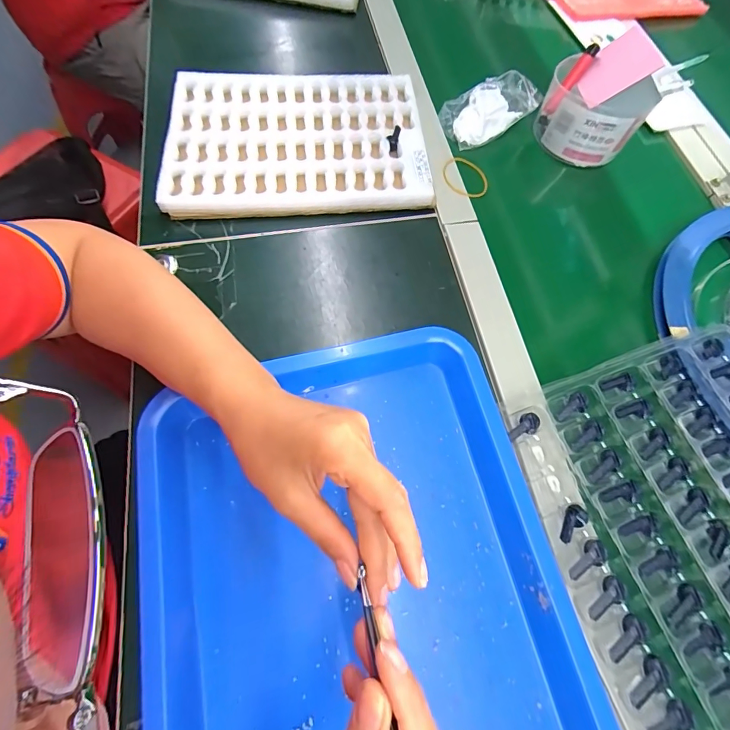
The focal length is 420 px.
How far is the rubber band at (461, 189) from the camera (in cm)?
48.1
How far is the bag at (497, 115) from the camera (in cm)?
51.8
